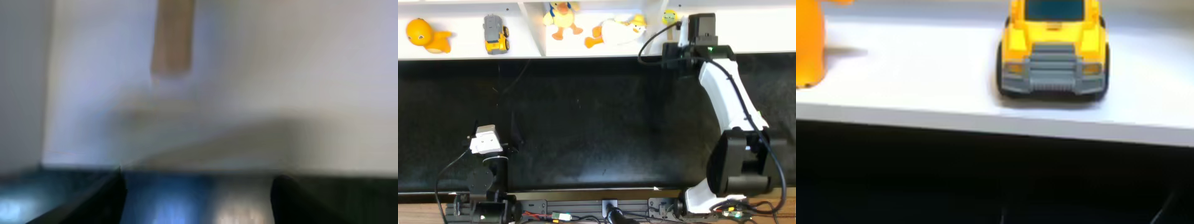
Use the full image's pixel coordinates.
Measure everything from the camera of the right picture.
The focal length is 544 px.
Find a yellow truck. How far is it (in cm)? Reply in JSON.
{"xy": [1054, 22], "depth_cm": 28.6}
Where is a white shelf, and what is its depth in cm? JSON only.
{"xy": [914, 87], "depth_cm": 32.9}
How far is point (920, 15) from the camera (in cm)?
44.6
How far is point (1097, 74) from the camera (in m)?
0.285
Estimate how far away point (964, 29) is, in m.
0.416
